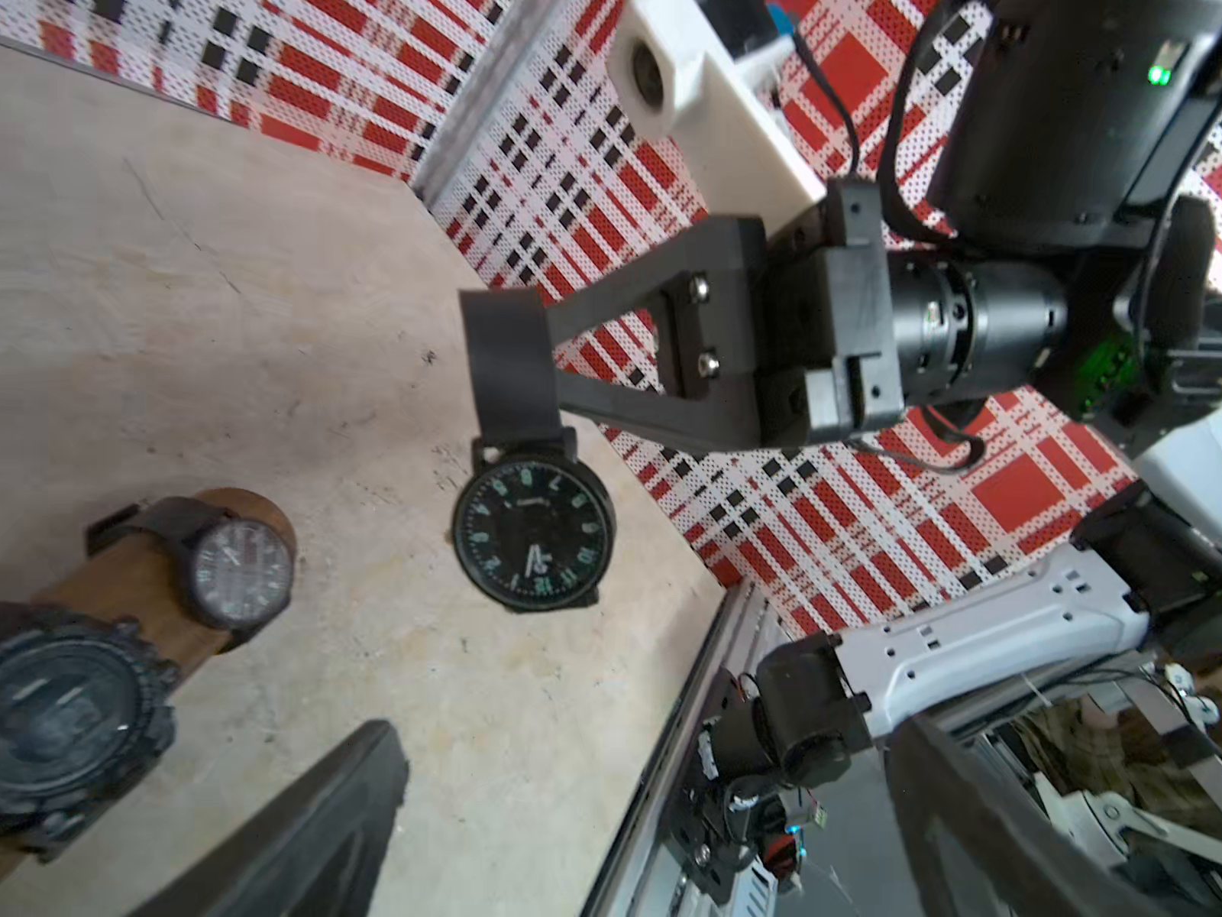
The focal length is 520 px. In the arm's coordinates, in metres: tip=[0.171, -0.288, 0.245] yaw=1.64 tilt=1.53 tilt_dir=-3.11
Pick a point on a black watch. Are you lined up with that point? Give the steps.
Black watch: pixel (230, 552)
Where the gripper would land if lowered straight down: below the image
Gap right in the image ≈ -0.093 m
Gap up in the image ≈ 0.098 m
Image right, in the arm's axes = (cos(yaw), sin(yaw)) = (cos(1.64), sin(1.64)) = (-0.069, 0.998)
Image up, in the arm's axes = (-sin(yaw), cos(yaw)) = (-0.998, -0.069)
Move = gap right × image right + gap up × image up = -0.093 × (-0.069, 0.998) + 0.098 × (-0.998, -0.069) = (-0.091, -0.100) m
Goal = tip + move = (0.171, -0.288) + (-0.091, -0.100) = (0.080, -0.388) m
Length of the move = √((-0.091)² + (-0.100)²) = 0.135 m
Lined up (within 0.02 m)? 0.135 ≥ 0.02, so no
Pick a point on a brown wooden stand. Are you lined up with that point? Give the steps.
Brown wooden stand: pixel (123, 584)
Where the gripper would land if lowered straight down: below the image
Gap right in the image ≈ -0.110 m
Gap up in the image ≈ 0.073 m
Image right, in the arm's axes = (cos(yaw), sin(yaw)) = (cos(1.64), sin(1.64)) = (-0.069, 0.998)
Image up, in the arm's axes = (-sin(yaw), cos(yaw)) = (-0.998, -0.069)
Move = gap right × image right + gap up × image up = -0.110 × (-0.069, 0.998) + 0.073 × (-0.998, -0.069) = (-0.065, -0.115) m
Goal = tip + move = (0.171, -0.288) + (-0.065, -0.115) = (0.106, -0.403) m
Length of the move = √((-0.065)² + (-0.115)²) = 0.132 m
Lined up (within 0.02 m)? 0.132 ≥ 0.02, so no
